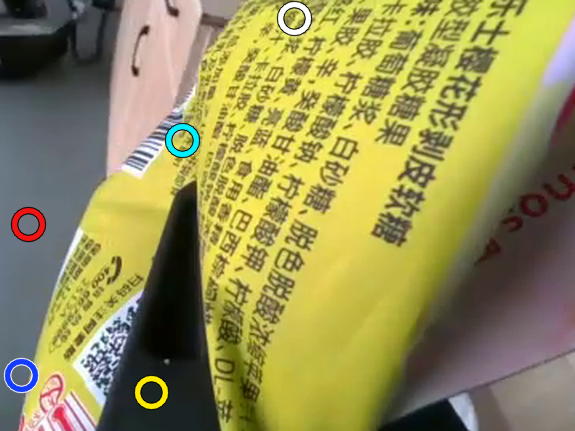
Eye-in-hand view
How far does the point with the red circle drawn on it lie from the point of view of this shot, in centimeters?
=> 150.6 centimetres
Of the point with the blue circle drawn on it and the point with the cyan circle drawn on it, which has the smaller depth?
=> the point with the cyan circle drawn on it
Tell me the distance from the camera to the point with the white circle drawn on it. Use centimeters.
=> 10.2 centimetres
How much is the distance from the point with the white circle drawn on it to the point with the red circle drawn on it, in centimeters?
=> 161.9 centimetres
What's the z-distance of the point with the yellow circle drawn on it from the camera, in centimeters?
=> 7.4 centimetres
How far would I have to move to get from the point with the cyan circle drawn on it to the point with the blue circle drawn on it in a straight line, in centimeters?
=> 129.2 centimetres
